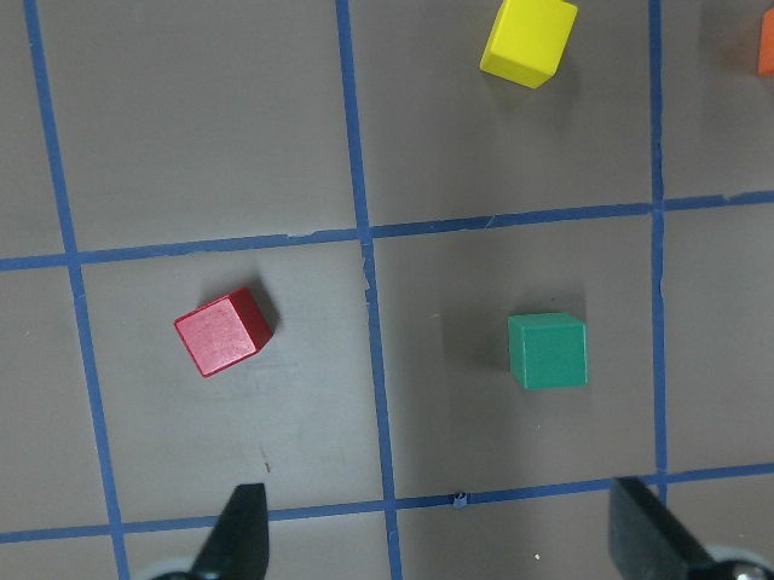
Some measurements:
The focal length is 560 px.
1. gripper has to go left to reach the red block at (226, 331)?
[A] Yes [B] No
A
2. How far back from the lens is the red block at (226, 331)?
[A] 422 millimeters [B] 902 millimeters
A
